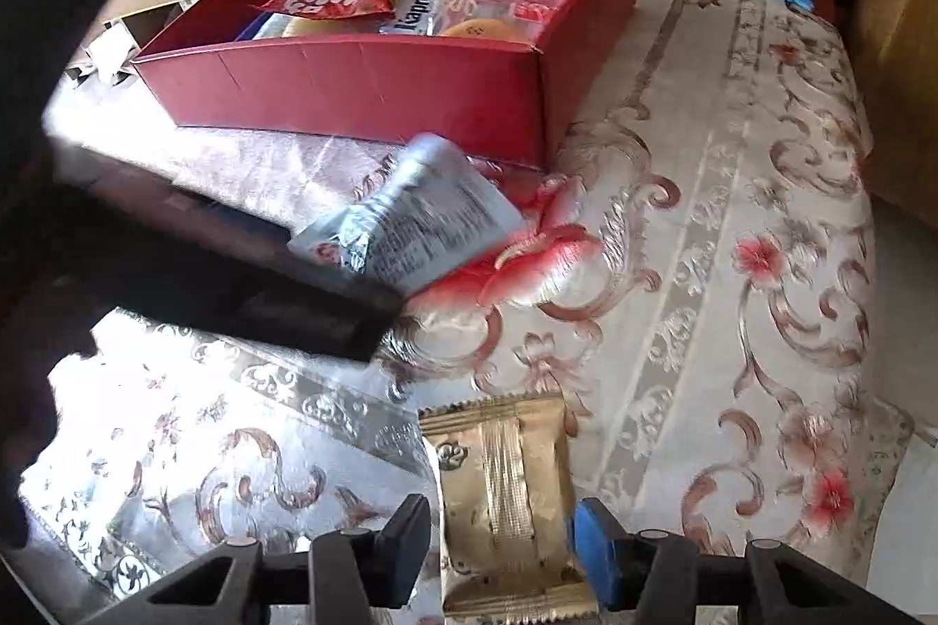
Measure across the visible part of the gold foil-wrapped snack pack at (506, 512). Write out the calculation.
True size ≈ 6.6 cm
Opposite edges: (491, 399), (522, 624)
Size in the image = √((522 - 491)² + (624 - 399)²) = 227 px
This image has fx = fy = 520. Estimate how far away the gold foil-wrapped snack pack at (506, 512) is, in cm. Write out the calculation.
Distance from the camera = focal length · true size / size in the image = 520 · 6.6 / 227 = 15.1 cm
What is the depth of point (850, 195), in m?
0.20
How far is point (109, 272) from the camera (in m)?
0.07
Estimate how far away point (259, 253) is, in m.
0.10
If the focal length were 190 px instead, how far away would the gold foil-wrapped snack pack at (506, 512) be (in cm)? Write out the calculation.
Distance from the camera = focal length · true size / size in the image = 190 · 6.6 / 227 = 5.5 cm
